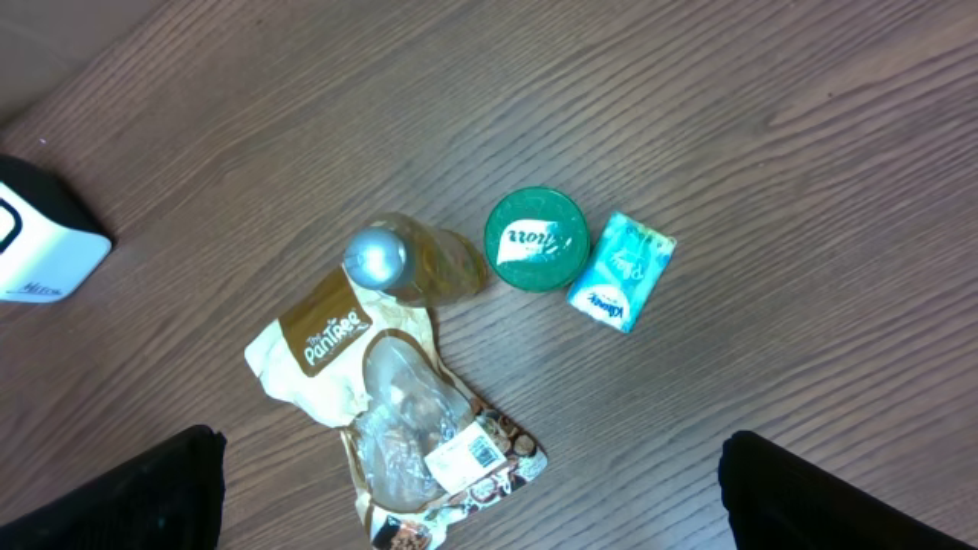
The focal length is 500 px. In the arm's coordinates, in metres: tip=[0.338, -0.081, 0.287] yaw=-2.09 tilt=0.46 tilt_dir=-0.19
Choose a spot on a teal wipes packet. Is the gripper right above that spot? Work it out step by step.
Teal wipes packet: pixel (630, 260)
Spot straight below the gripper: (546, 320)
Error right in the picture ≈ 0.061 m
Error up in the picture ≈ 0.045 m
Picture right, in the arm's axes = (cos(yaw), sin(yaw)) = (cos(-2.09), sin(-2.09)) = (-0.496, -0.868)
Picture up, in the arm's axes = (-sin(yaw), cos(yaw)) = (0.868, -0.496)
Move = error right · picture right + error up · picture up = 0.061 · (-0.496, -0.868) + 0.045 · (0.868, -0.496) = (0.009, -0.075) m
Target = tip + move = (0.338, -0.081) + (0.009, -0.075) = (0.347, -0.156) m
Distance to move = √(0.009² + (-0.075)²) = 0.076 m
Lined up (within 0.02 m)? 0.076 ≥ 0.02, so no
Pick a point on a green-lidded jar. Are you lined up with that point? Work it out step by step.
Green-lidded jar: pixel (538, 237)
Spot straight below the gripper: (546, 320)
Error right in the picture ≈ -0.001 m
Error up in the picture ≈ 0.057 m
Picture right, in the arm's axes = (cos(yaw), sin(yaw)) = (cos(-2.09), sin(-2.09)) = (-0.496, -0.868)
Picture up, in the arm's axes = (-sin(yaw), cos(yaw)) = (0.868, -0.496)
Move = error right · picture right + error up · picture up = -0.001 · (-0.496, -0.868) + 0.057 · (0.868, -0.496) = (0.050, -0.027) m
Target = tip + move = (0.338, -0.081) + (0.050, -0.027) = (0.388, -0.108) m
Distance to move = √(0.050² + (-0.027)²) = 0.057 m
Lined up (within 0.02 m)? 0.057 ≥ 0.02, so no
